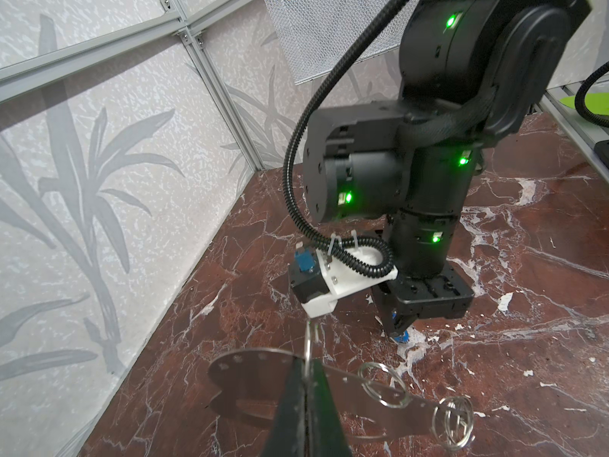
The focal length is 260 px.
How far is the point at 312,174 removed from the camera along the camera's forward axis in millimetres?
183

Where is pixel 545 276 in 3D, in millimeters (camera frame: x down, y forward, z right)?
(53, 299, 286)

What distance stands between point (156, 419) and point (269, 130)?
2.222 ft

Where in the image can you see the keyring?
(248, 366)

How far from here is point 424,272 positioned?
0.217 meters

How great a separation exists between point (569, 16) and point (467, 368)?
11.05 inches

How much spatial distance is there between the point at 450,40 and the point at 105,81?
59.0 cm

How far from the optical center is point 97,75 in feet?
1.548

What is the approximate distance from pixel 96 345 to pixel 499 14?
617 mm

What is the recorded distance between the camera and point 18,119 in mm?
378

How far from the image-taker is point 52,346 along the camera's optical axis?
0.392m

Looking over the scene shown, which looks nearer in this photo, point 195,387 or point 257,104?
point 195,387

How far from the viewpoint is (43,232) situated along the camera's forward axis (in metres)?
0.393

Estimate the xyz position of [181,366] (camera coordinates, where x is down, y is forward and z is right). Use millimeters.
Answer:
(204, 409, -194)

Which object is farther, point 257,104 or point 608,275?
point 257,104

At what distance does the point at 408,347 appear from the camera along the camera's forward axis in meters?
0.305

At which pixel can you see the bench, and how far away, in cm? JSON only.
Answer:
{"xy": [536, 356], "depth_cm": 25.4}

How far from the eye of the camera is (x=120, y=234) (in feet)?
1.599
